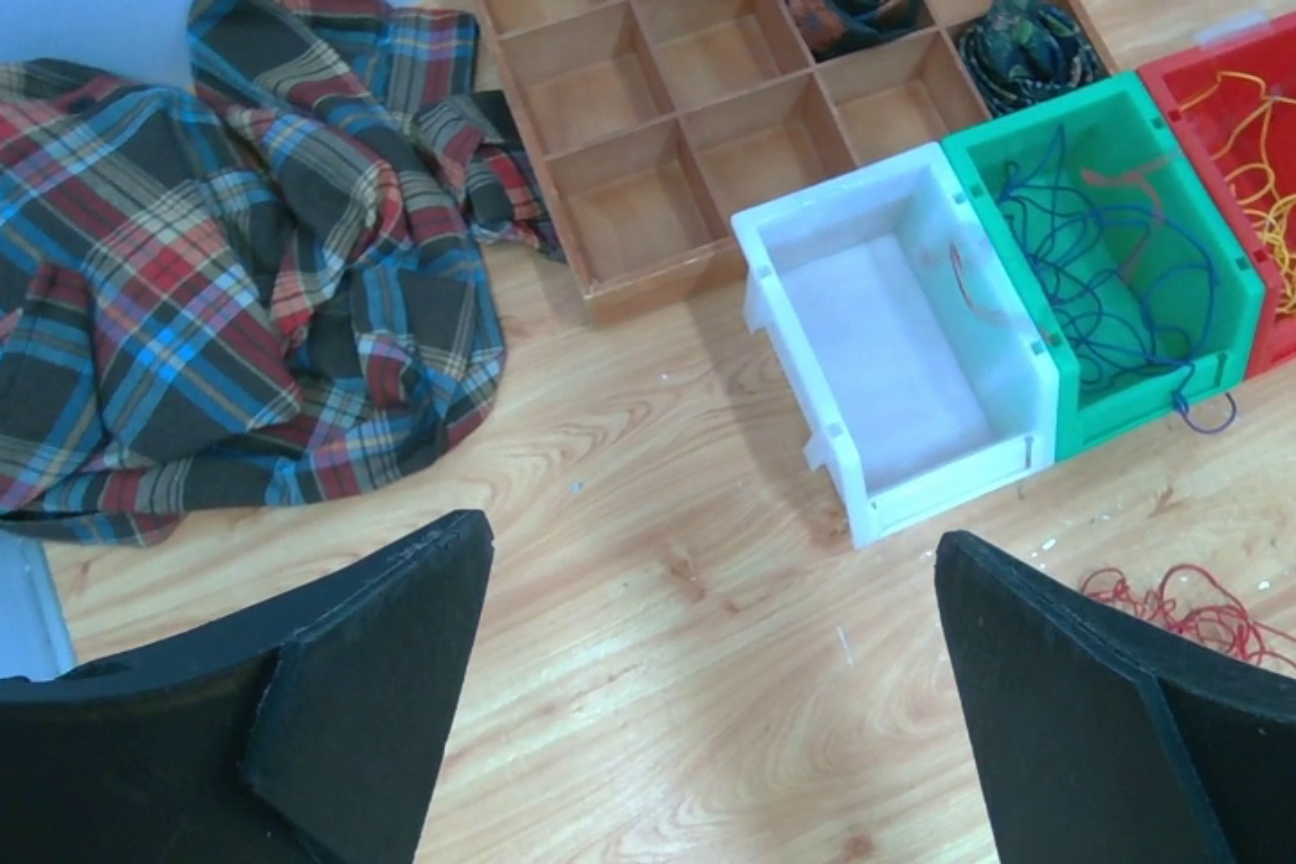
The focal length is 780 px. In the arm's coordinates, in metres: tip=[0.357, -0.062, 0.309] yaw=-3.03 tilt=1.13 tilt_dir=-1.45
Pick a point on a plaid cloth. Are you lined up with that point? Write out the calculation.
Plaid cloth: at (220, 342)
Where the gripper would land if lowered straight down: (716, 610)
Offset right in the image ~ -0.262 m
Offset up in the image ~ 0.126 m
Image right, in the arm's axes = (cos(yaw), sin(yaw)) = (cos(-3.03), sin(-3.03)) = (-0.994, -0.111)
Image up, in the arm's axes = (-sin(yaw), cos(yaw)) = (0.111, -0.994)
Move = offset right * image right + offset up * image up = -0.262 * (-0.994, -0.111) + 0.126 * (0.111, -0.994) = (0.274, -0.096) m
Target = tip + move = (0.357, -0.062) + (0.274, -0.096) = (0.631, -0.158) m
Distance to move = sqrt(0.274**2 + (-0.096)**2) = 0.290 m
Lined up (within 0.02 m)? 0.290 >= 0.02, so no
